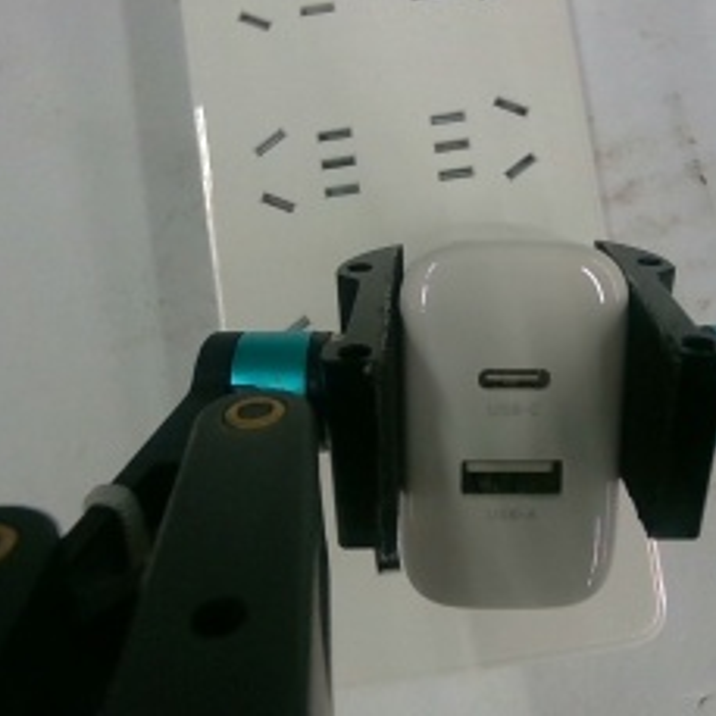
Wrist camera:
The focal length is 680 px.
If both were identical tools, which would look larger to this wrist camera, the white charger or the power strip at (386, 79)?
the white charger

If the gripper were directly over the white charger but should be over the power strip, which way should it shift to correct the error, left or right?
left

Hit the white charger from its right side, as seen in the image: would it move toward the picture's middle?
yes

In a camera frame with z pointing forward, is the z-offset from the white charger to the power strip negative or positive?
positive

